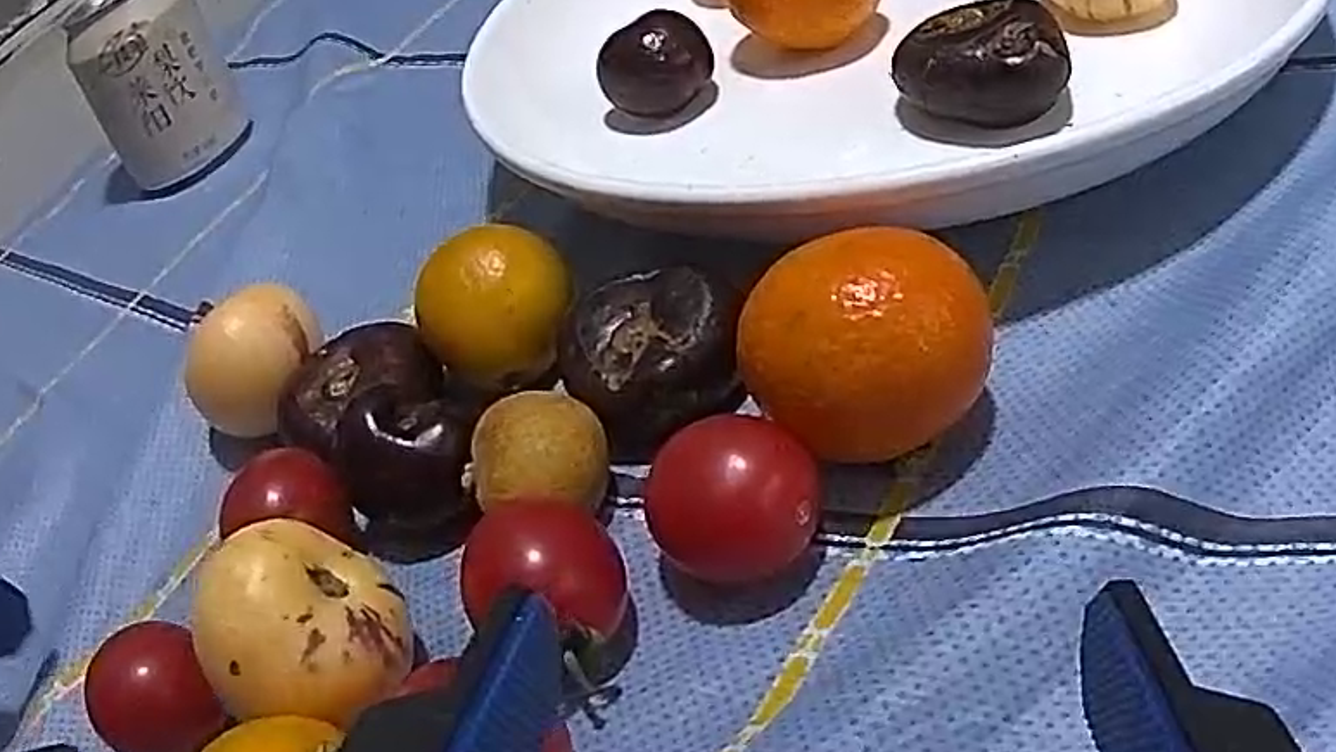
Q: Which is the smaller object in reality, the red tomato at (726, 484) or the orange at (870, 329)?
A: red tomato
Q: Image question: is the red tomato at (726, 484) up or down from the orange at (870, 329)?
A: down
